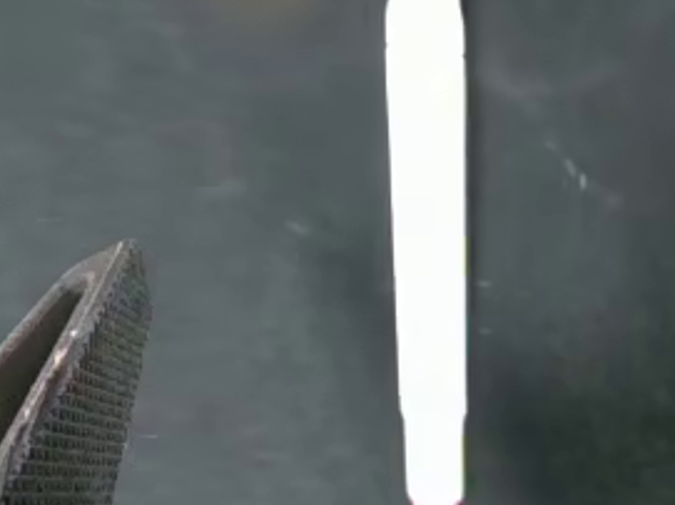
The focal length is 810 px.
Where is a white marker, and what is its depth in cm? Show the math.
Position in the image: (427, 75)
Endpoints: (393, 183), (465, 182)
Size in pixels = √((465 − 393)² + (183 − 182)²) = 72 px
Real size ≈ 1.6 cm
Depth = focal length × real size / size in pixels = 810 × 1.6 / 72 = 18.0 cm
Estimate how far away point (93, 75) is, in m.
0.182
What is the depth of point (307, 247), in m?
0.194
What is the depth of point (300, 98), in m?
0.182
